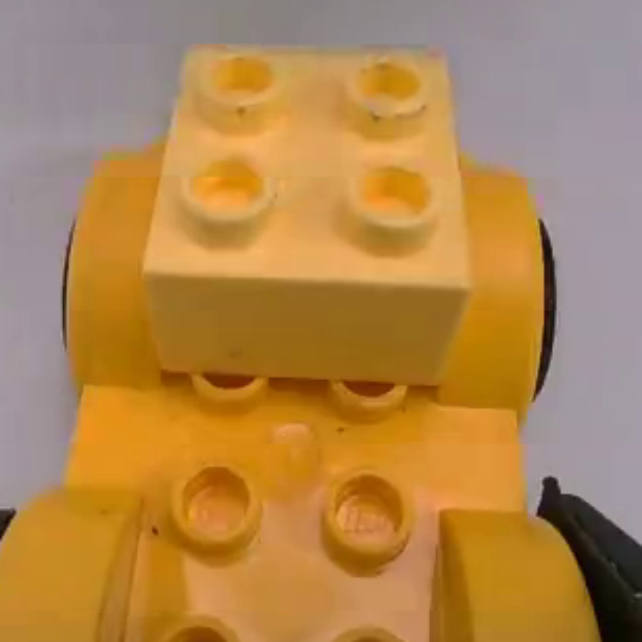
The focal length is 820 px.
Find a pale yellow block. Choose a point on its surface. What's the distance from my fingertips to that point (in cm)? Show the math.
Where the fingertips would meet: at (282, 547), depth ≈ 9.5 cm
Pale yellow block: at (311, 215), depth ≈ 8.4 cm
Forward = object depth - fingertip depth = 8.4 - 9.5 = -1.1 cm
Right of the fingertips ≈ 0.3 cm
Down from the fingertips ≈ -3.8 cm
Total distance = sqrt(forward^2 + right^2 + down^2) = sqrt((-1.1)^2 + 0.3^2 + (-3.8)^2) = 4.0 cm
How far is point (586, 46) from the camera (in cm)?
16.3
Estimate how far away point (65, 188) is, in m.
0.139
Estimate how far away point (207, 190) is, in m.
0.086
